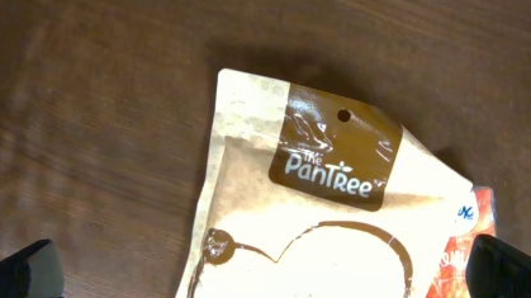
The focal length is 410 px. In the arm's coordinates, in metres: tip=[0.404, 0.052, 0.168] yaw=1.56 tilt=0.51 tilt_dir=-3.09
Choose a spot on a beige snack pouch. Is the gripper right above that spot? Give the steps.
Beige snack pouch: at (330, 200)
Where the gripper would land: (274, 184)
Error right in the image ≈ 0.033 m
Error up in the image ≈ -0.009 m
Image right, in the arm's axes = (cos(yaw), sin(yaw)) = (cos(1.56), sin(1.56)) = (0.011, 1.000)
Image up, in the arm's axes = (-sin(yaw), cos(yaw)) = (-1.000, 0.011)
Move = error right × image right + error up × image up = 0.033 × (0.011, 1.000) + (-0.009) × (-1.000, 0.011) = (0.009, 0.033) m
Target = tip + move = (0.404, 0.052) + (0.009, 0.033) = (0.413, 0.085) m
Distance to move = √(0.009² + 0.033²) = 0.034 m
Lined up (within 0.02 m)? 0.034 ≥ 0.02, so no
